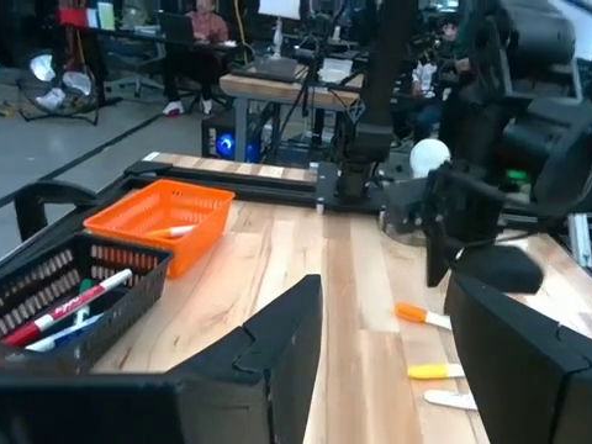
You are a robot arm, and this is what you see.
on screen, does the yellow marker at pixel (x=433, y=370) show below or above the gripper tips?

Below.

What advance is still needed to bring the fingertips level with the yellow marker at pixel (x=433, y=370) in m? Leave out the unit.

0.209

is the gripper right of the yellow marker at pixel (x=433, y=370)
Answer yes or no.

No.

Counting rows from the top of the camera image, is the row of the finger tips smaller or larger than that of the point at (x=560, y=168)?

Larger.

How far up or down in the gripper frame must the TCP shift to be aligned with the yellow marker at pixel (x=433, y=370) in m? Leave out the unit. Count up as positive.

-0.200

